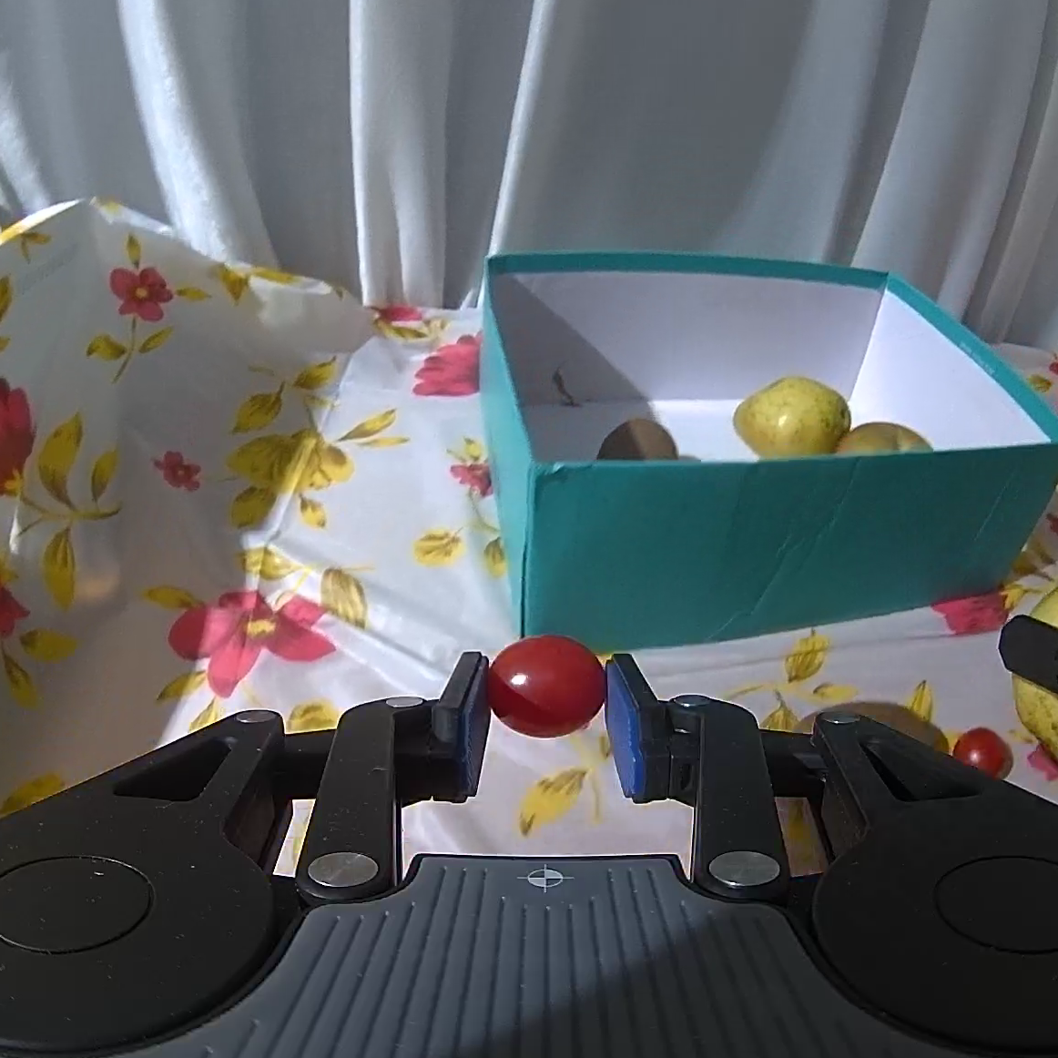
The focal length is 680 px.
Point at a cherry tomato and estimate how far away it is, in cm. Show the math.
Position in the image: (545, 698)
Opposite edges: (547, 635), (547, 738)
Size in pixels = 738 - 635 = 103 px
Real size: about 2.2 cm
Distance from the camera = focal length * real size / size in pixels = 680 * 2.2 / 103 = 14.5 cm
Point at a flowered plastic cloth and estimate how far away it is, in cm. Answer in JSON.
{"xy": [85, 489], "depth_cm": 30.5}
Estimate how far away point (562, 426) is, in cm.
43.3
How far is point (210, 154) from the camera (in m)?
0.41
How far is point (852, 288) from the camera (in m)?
0.42
